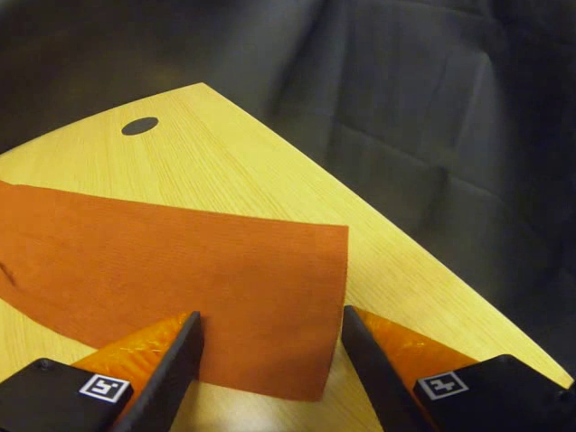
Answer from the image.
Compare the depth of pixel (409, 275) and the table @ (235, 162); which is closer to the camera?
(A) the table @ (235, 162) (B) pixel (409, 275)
B
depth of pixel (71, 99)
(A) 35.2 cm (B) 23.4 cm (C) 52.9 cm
A
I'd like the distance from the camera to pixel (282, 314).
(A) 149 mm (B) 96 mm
A
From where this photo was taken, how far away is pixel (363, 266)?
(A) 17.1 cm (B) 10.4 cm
A
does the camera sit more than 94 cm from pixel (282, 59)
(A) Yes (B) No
B
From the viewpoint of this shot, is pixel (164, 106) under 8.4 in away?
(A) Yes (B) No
B
